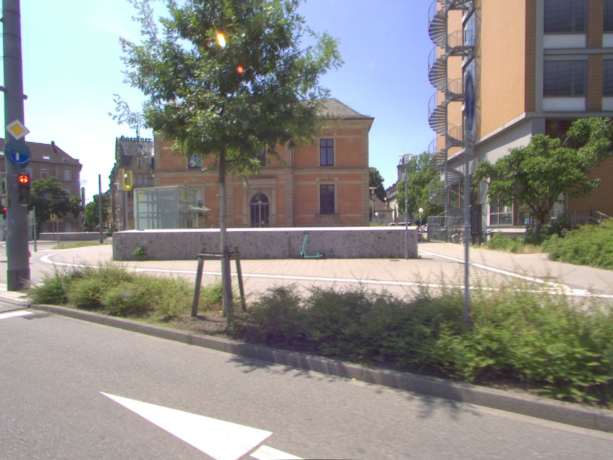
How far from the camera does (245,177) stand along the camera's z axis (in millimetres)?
7147

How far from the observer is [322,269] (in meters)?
12.8

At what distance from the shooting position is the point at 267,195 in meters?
34.3

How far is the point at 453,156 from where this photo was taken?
3461 centimetres

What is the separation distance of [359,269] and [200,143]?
26.8 feet

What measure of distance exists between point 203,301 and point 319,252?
921 centimetres

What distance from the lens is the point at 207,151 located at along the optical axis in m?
6.18

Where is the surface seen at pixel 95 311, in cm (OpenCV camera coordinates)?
(-408, 151, 735)

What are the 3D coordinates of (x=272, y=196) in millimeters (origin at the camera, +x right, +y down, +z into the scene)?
(-3091, -2871, 34195)

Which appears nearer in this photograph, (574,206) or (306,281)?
(306,281)

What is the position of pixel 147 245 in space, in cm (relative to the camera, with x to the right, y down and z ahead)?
(-764, 74, 1822)

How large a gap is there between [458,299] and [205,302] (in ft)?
15.3

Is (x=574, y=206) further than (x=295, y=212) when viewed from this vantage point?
No

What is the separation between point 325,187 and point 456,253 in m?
17.1

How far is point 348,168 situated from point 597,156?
20.1 metres

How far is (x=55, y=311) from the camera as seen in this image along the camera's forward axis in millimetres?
7707

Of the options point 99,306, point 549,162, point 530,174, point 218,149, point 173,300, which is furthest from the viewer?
point 530,174

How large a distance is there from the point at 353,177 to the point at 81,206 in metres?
65.9

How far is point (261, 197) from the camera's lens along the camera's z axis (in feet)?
133

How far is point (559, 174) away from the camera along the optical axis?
58.3ft

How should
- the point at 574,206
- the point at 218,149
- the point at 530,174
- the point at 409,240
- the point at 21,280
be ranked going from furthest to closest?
the point at 574,206, the point at 530,174, the point at 409,240, the point at 21,280, the point at 218,149

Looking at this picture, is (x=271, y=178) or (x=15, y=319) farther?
(x=271, y=178)

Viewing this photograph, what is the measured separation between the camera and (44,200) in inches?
2809
